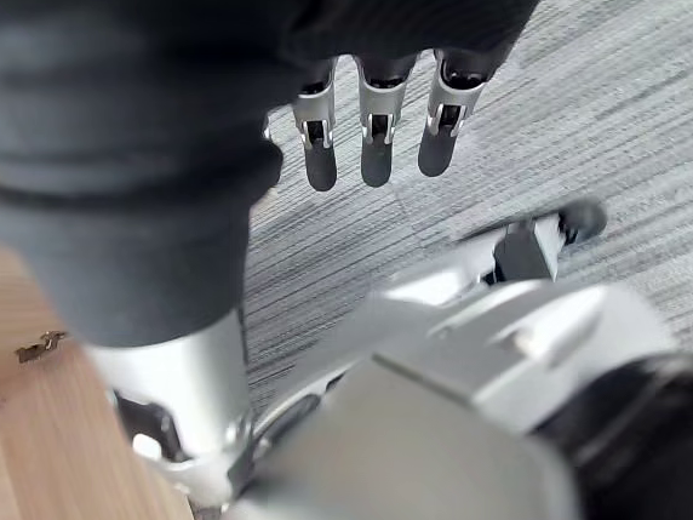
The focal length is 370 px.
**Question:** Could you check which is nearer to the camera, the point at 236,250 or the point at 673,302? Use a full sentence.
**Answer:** Of the two, the point at 236,250 and the point at 673,302, the one nearest the camera is the point at 236,250.

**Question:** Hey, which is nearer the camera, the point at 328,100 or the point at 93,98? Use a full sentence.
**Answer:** Of the point at 93,98 and the point at 328,100, the one nearer the lens is the point at 93,98.

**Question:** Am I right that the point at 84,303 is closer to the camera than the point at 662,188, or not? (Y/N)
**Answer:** Y

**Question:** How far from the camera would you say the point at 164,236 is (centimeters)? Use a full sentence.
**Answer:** The point at 164,236 lies at roughly 5.6 cm from the camera.

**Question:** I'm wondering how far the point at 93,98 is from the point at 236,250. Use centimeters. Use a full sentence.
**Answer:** As the crow flies, the point at 236,250 to the point at 93,98 is 3.1 cm.

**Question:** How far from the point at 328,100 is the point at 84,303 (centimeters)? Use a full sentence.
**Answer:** A straight line from the point at 84,303 to the point at 328,100 would be 11.8 cm long.

